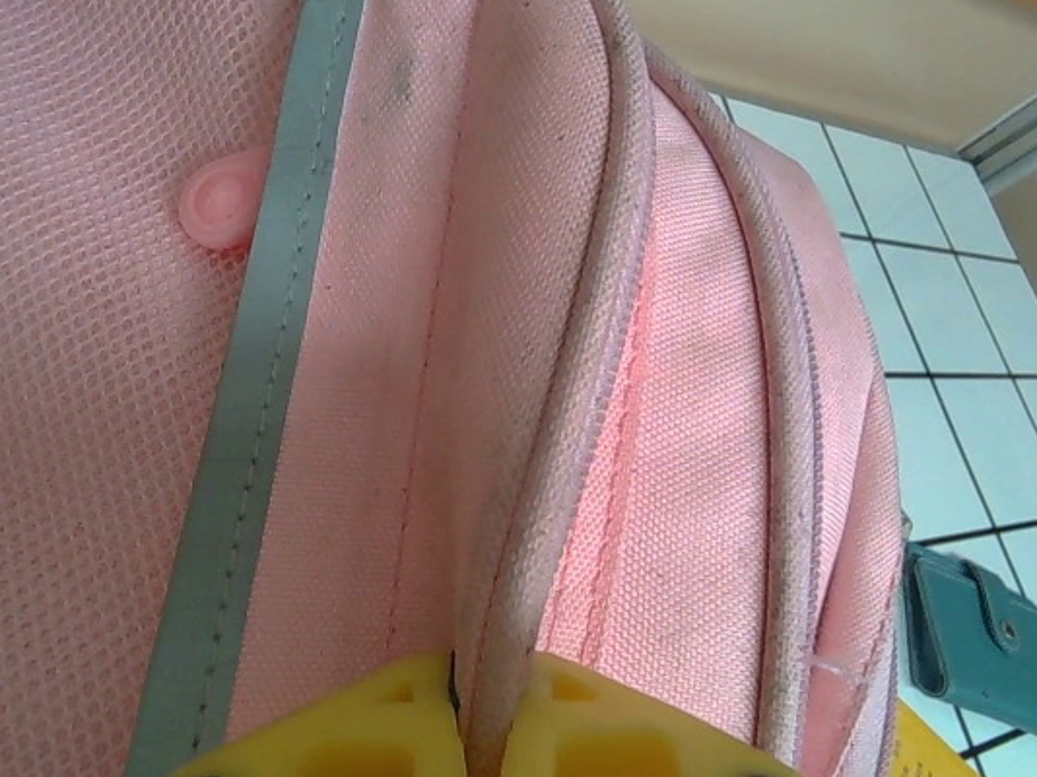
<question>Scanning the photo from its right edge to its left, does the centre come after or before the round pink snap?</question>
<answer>before</answer>
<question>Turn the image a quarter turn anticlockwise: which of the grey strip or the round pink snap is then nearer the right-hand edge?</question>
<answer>the grey strip</answer>
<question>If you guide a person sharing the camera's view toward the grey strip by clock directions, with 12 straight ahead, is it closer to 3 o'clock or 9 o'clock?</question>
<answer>9 o'clock</answer>
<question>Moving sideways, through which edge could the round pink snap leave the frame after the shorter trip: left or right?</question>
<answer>left</answer>
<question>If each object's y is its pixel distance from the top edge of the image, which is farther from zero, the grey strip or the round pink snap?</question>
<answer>the grey strip</answer>
